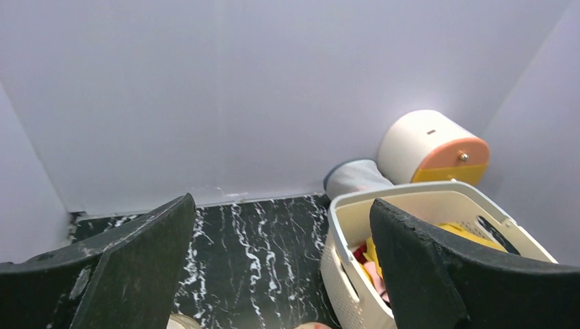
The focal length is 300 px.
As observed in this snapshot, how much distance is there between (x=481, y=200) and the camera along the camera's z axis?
0.64 metres

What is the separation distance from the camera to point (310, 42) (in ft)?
2.06

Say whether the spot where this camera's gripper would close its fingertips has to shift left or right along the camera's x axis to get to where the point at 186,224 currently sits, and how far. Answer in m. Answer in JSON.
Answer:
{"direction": "left", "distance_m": 0.044}

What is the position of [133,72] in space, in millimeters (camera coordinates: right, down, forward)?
(-295, -184, 573)

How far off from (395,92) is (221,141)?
1.523ft

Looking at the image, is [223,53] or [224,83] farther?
[224,83]

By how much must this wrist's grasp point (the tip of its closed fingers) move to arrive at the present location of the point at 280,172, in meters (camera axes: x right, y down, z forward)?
(-0.009, -0.005, 0.675)

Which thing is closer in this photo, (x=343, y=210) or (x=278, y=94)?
(x=343, y=210)

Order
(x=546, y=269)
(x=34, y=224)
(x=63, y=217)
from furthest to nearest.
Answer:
(x=63, y=217) > (x=34, y=224) > (x=546, y=269)

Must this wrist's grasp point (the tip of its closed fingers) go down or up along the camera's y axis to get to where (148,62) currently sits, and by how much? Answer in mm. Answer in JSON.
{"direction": "up", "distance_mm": 222}

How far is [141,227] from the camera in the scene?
100 millimetres

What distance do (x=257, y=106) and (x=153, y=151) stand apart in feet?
0.86

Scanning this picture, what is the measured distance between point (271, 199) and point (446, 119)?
0.53m

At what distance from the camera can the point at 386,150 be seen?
844mm

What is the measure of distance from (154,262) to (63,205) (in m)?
0.77

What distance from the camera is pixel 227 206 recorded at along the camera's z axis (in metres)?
0.79

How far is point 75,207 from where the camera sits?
71.5cm

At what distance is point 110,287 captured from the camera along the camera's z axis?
79mm

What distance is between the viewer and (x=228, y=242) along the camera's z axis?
703mm

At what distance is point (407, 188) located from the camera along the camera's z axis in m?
0.65

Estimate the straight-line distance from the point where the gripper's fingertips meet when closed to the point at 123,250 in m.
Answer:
0.08

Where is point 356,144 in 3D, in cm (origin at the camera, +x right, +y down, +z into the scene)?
(20.3, -6.4, 84.2)

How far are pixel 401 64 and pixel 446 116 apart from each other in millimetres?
260

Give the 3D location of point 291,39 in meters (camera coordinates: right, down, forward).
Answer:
(0.015, -0.266, 0.615)

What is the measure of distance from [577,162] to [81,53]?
109.9 centimetres

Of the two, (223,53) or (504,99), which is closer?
(223,53)

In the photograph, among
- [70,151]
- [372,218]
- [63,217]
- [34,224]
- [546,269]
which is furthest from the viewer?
[63,217]
